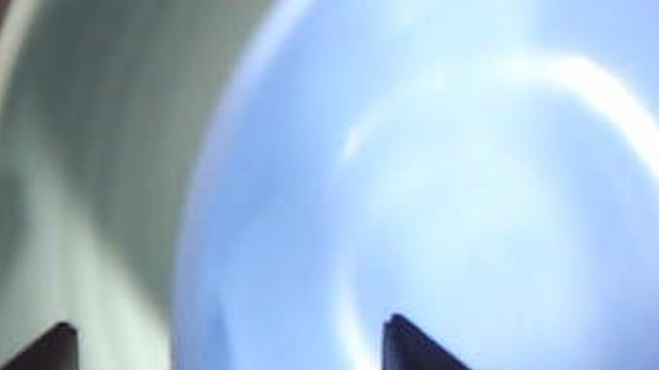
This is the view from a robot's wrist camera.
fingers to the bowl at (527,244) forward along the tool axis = 5.1 cm
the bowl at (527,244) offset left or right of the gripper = right 5.4 cm
